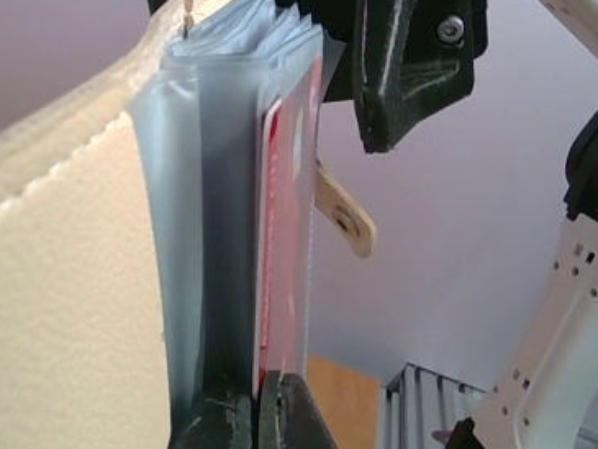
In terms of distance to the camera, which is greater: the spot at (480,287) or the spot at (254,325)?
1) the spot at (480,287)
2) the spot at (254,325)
1)
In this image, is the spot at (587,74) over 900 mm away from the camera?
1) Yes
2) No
2)
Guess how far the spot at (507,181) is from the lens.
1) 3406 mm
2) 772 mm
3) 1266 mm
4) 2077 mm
2)
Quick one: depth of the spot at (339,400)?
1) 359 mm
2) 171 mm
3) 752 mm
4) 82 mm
3)
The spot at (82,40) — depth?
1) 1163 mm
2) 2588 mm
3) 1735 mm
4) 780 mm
4)
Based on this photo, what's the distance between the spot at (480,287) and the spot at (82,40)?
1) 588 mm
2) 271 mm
1)
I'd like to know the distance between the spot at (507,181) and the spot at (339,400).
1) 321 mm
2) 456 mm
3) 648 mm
1)
